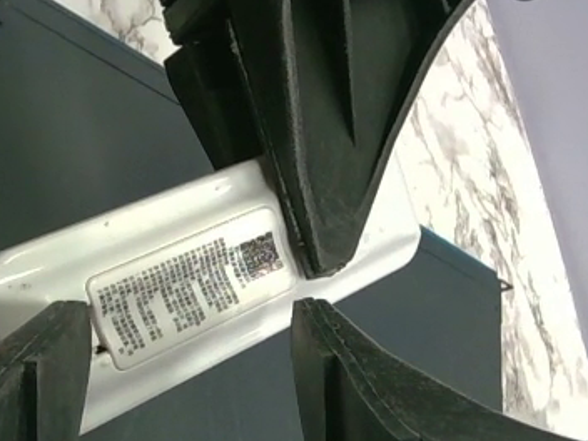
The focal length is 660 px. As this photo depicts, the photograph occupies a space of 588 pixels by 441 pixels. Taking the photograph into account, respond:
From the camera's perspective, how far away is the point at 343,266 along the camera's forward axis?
180mm

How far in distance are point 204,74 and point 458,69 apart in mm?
589

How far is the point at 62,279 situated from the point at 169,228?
3.0cm

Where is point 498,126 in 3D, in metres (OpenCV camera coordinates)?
(0.225, -0.105, 0.760)

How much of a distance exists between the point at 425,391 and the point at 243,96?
5.25 inches

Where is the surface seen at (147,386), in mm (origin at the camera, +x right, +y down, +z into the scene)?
(-36, 41, 158)

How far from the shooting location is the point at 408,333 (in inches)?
18.67

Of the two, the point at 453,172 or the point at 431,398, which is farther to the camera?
the point at 453,172

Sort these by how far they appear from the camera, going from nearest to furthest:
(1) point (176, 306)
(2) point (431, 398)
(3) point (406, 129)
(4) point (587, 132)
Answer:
(2) point (431, 398), (1) point (176, 306), (3) point (406, 129), (4) point (587, 132)

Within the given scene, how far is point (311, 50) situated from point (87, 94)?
21.9 centimetres

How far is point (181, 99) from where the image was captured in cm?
21.5

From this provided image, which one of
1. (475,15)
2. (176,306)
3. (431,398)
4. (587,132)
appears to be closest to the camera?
(431,398)

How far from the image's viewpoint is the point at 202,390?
34.8 cm

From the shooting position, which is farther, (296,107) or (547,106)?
(547,106)

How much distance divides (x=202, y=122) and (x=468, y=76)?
59.8cm

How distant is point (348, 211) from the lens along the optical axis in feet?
0.59

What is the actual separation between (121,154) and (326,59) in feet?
0.69

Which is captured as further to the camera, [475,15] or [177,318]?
[475,15]

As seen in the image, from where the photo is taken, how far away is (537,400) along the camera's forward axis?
24.94 inches

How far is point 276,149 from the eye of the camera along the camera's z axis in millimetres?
175

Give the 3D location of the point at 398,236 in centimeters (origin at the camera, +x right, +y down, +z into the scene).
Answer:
(3.1, 0.5, 20.4)

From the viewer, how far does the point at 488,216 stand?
0.68 meters

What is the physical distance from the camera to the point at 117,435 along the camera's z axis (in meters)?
0.31
